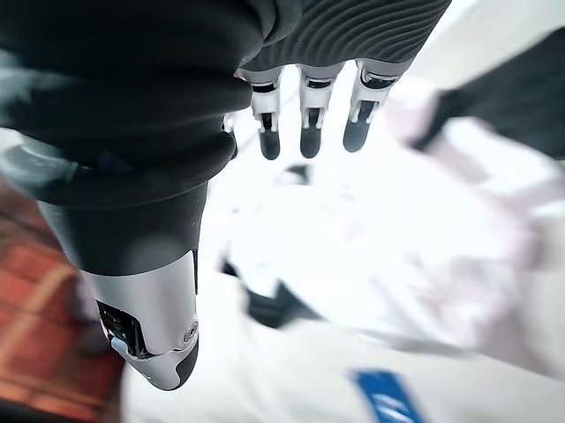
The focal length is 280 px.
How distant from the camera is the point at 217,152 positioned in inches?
2.53

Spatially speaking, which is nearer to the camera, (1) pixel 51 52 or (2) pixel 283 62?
(1) pixel 51 52

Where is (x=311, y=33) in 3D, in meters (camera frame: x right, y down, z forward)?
(0.012, -0.055, 0.080)

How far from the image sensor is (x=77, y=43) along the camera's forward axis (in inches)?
1.57

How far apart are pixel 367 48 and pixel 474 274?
20.2 cm

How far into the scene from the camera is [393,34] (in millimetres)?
82

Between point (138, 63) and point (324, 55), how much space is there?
0.218 feet

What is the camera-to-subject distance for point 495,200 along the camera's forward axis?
0.21 metres

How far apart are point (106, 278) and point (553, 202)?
267mm

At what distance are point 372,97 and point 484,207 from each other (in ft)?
0.48

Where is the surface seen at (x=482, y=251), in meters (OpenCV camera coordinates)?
(0.161, 0.020, 0.210)

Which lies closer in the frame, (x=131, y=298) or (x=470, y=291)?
(x=131, y=298)

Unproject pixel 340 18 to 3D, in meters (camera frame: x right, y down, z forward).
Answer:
(0.019, -0.055, 0.075)

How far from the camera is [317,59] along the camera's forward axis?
93 millimetres

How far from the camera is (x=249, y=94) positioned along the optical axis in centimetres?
6.7

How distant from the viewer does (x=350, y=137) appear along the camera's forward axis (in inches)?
6.70

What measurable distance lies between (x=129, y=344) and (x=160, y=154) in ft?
0.19

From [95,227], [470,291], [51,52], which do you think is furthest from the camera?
[470,291]

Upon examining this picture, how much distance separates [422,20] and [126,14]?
0.08m

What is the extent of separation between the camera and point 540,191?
196mm

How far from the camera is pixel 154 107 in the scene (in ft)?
0.16

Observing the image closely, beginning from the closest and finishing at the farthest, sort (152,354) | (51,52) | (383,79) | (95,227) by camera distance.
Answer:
1. (51,52)
2. (95,227)
3. (152,354)
4. (383,79)
